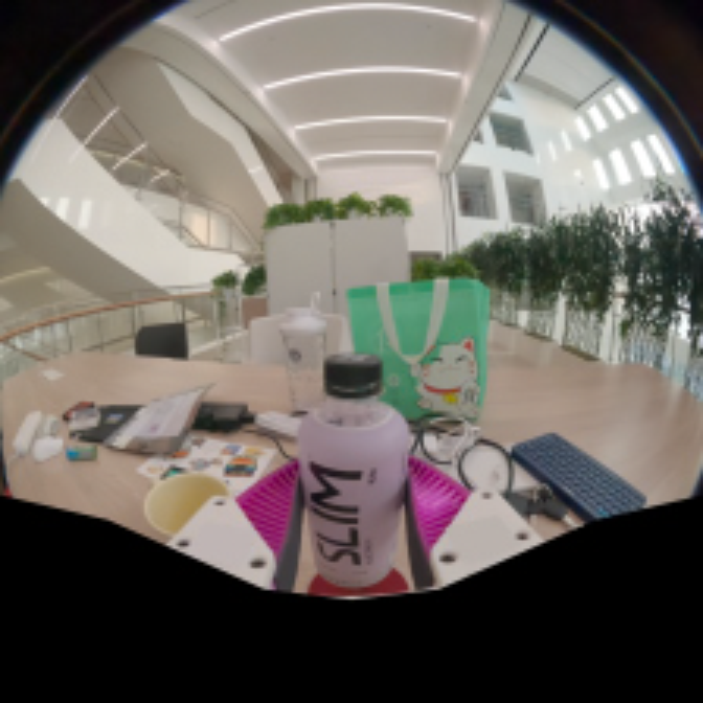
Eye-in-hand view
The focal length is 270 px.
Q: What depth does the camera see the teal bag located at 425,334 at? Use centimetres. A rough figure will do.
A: The depth is 46 centimetres.
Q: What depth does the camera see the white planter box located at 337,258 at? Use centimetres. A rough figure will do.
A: The depth is 276 centimetres.
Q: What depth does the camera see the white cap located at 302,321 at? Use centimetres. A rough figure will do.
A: The depth is 50 centimetres.
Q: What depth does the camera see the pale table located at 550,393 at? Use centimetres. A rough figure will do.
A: The depth is 58 centimetres.
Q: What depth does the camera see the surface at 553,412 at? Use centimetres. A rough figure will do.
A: The depth is 48 centimetres.
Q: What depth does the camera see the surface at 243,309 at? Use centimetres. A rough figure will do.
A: The depth is 310 centimetres.
